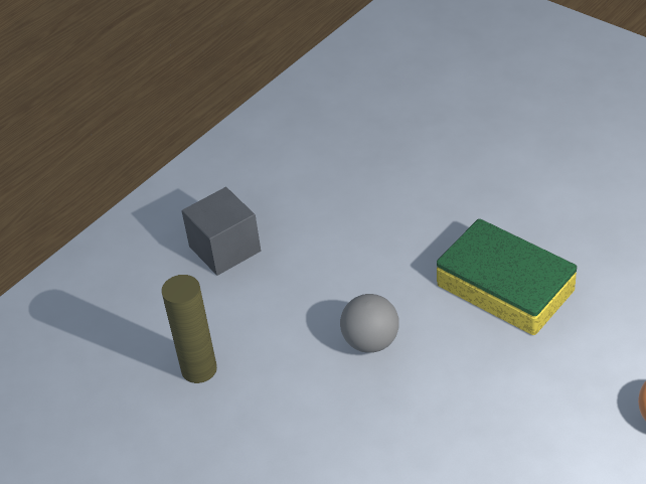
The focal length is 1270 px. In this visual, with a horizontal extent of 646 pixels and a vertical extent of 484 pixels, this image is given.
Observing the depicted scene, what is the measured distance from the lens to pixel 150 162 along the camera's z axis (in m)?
2.202

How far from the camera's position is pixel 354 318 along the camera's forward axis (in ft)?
2.963

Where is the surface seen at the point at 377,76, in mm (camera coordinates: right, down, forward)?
(50, -150, 1155)

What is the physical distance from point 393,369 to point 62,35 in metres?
1.735

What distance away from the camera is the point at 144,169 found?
2.190m

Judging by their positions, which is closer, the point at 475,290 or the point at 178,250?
the point at 475,290

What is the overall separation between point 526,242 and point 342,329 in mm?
159

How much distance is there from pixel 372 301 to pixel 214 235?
0.140m

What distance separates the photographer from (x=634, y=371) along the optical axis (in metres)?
0.898

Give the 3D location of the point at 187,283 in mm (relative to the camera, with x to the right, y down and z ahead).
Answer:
(-92, 28, 872)

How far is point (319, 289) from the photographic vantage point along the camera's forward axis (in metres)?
0.977

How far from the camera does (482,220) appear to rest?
0.976m

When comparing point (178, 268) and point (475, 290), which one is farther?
point (178, 268)

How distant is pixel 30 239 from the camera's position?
208.9 cm

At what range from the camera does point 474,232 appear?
968mm

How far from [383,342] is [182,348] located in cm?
14.3
